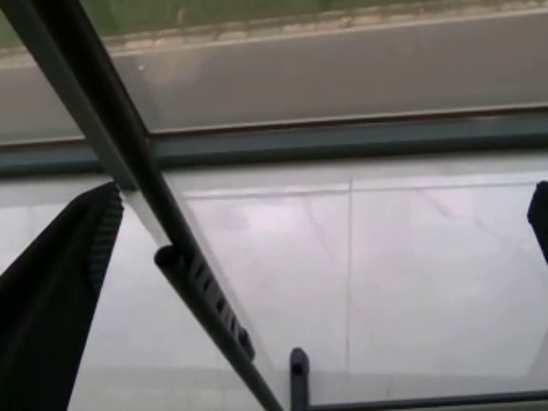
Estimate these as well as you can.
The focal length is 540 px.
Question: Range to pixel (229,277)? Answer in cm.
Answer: 123.4 cm.

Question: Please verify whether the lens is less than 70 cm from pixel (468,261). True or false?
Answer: False.

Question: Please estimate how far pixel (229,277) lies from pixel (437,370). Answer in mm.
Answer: 492 mm.

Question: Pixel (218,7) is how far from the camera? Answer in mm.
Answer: 1142 mm.

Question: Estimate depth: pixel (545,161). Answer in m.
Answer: 1.258 m.

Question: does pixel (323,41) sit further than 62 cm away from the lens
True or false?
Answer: True.

